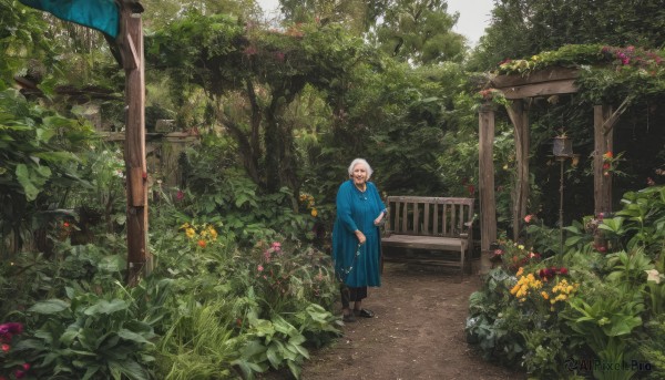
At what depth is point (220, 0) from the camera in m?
10.5

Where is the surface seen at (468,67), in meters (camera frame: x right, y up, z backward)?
(2.96, 2.68, -13.30)

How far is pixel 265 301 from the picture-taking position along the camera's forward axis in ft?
17.0

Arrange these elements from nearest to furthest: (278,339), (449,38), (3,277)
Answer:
(3,277), (278,339), (449,38)

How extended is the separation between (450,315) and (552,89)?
277cm

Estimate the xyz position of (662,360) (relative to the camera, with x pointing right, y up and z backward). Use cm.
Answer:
(207, -107, -382)

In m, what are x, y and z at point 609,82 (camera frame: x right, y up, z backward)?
(2.80, 1.09, -6.17)

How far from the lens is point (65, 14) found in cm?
401

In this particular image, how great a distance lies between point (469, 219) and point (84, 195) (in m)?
5.04

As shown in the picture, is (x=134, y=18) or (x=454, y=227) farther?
(x=454, y=227)

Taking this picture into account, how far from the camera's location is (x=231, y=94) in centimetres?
883

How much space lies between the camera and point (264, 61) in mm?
8328

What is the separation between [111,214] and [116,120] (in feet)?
10.1

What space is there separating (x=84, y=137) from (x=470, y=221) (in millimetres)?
5680

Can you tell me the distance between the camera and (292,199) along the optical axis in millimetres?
8836

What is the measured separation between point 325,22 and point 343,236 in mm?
4704

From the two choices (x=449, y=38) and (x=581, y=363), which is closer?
(x=581, y=363)

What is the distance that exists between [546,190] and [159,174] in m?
5.45

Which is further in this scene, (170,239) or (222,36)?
(222,36)

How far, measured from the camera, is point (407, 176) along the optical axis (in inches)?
381

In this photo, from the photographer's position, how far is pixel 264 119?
29.8 ft

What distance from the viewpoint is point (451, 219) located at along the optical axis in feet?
28.0

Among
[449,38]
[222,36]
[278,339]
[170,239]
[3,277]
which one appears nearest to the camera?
[3,277]
